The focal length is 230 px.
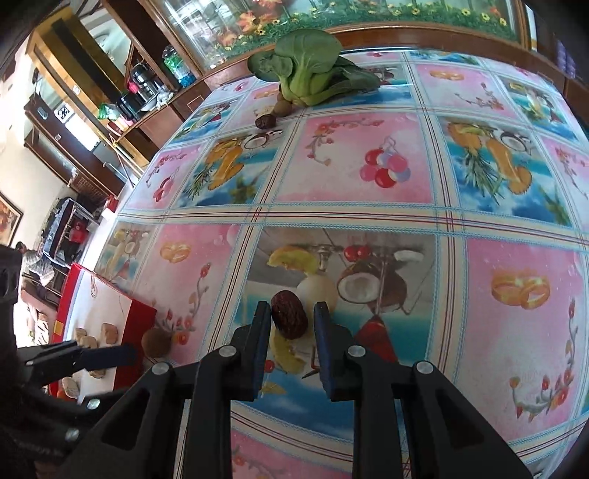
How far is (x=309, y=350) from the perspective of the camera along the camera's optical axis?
0.377 ft

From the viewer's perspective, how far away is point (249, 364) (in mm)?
71

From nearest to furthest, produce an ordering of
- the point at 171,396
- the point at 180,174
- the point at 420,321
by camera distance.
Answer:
the point at 171,396
the point at 420,321
the point at 180,174

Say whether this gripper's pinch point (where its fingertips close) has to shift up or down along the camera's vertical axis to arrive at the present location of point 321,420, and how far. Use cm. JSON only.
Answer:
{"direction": "down", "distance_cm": 5.3}

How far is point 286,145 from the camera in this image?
0.209m

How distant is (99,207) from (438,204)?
4304mm

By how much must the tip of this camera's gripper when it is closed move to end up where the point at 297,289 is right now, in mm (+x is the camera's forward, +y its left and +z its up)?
(5, -2, 12)

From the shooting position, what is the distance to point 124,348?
13.0 centimetres

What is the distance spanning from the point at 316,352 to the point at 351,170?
5.11 inches

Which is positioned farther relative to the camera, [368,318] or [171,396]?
[368,318]

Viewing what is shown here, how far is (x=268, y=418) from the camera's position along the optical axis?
102 millimetres

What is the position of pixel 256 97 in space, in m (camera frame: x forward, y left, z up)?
(0.310, 0.059, 0.248)

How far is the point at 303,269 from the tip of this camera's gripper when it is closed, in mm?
26

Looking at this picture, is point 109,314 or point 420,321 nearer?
point 420,321

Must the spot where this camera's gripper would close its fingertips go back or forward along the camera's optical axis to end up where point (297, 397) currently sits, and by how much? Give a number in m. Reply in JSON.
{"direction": "back", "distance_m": 0.025}

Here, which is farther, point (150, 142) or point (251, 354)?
point (150, 142)

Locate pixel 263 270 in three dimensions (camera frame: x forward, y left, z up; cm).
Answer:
(14.9, 1.9, -1.4)

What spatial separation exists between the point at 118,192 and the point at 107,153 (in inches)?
32.15

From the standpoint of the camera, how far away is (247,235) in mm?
169

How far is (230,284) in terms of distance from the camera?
15.5 cm

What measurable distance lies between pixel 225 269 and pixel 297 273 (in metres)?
0.058

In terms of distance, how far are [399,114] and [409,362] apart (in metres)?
0.211

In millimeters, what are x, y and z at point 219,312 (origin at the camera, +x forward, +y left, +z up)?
(148, 51, -44)

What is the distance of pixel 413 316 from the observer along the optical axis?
10.2 cm

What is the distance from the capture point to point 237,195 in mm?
197

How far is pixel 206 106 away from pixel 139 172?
5.604 feet

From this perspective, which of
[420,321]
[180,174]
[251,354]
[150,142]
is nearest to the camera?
[251,354]
